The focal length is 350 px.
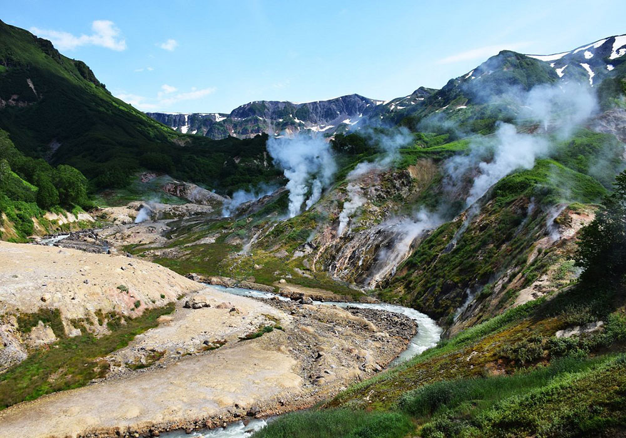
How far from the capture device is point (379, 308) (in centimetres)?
5531

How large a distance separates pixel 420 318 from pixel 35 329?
145 ft

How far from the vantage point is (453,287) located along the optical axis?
166ft

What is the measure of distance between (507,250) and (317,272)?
38.1 meters

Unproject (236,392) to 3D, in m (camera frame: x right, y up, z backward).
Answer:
(-5.96, -13.55, -27.72)

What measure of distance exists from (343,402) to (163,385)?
49.9ft

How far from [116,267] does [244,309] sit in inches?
664

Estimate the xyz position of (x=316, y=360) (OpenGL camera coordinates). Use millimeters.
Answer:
(336, -13831, -34531)

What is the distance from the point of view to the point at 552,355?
1639cm

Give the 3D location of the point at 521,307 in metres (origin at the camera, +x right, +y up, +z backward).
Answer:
(14.93, -6.33, -25.31)

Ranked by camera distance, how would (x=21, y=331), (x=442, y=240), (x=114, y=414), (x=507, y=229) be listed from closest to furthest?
(x=114, y=414)
(x=21, y=331)
(x=507, y=229)
(x=442, y=240)

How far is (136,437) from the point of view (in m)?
22.7

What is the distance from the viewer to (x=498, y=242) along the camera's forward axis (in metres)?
50.8

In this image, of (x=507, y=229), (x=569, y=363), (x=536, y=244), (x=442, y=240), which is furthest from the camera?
(x=442, y=240)

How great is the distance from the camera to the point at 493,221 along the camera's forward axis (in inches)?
2199

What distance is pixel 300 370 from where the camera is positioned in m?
32.4

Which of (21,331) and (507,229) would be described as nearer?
(21,331)

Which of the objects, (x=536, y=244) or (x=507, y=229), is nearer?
(x=536, y=244)

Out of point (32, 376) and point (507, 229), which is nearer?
point (32, 376)

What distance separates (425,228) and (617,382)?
227 ft

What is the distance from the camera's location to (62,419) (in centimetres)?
2317

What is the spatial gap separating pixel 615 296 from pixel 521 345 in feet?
18.0

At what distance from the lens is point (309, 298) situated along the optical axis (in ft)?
190
